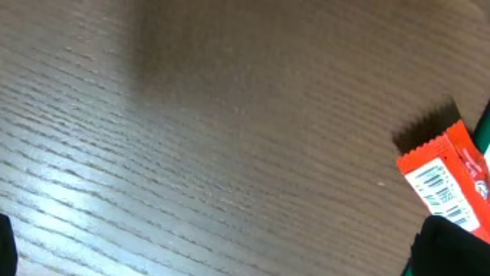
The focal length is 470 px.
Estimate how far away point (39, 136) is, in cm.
19.6
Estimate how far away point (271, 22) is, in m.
0.197
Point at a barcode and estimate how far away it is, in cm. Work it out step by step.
Pixel: (433, 182)
Edge pixels: (430, 209), (459, 188)
Span in the image = sqrt((459 - 430)^2 + (209 - 188)^2) = 36 px
Physical span: about 1.5 cm
Depth = focal length * physical span / span in the image = 470 * 1.5 / 36 = 19.6 cm
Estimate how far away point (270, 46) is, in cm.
19.8
